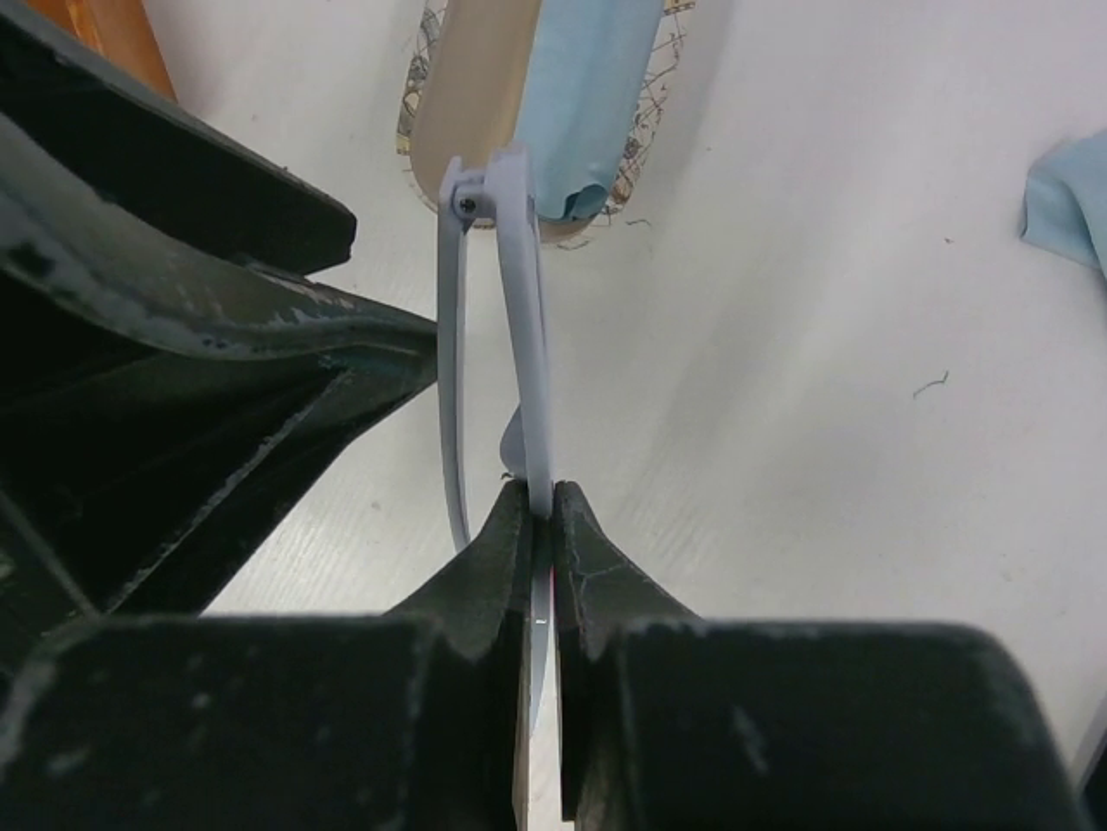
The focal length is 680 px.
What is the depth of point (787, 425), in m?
0.274
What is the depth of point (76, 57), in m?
0.090
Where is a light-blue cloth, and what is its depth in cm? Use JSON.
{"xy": [1066, 182], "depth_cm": 26.0}
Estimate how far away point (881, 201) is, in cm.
27.2
